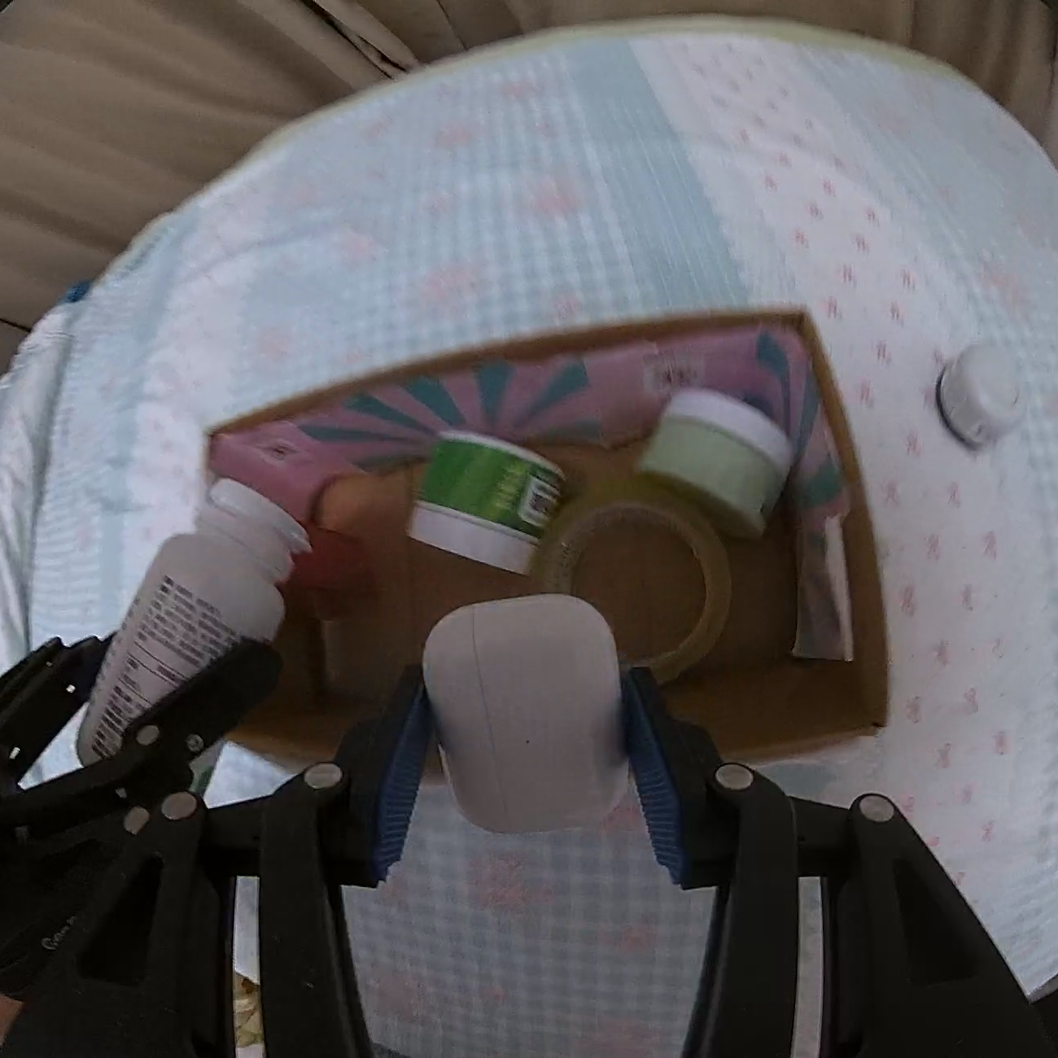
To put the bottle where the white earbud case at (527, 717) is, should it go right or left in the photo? Right.
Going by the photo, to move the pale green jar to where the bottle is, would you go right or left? Left.
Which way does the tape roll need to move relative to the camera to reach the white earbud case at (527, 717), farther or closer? Closer.
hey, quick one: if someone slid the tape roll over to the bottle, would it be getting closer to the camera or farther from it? Closer.
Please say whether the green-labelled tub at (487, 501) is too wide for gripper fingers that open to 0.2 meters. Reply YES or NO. NO.
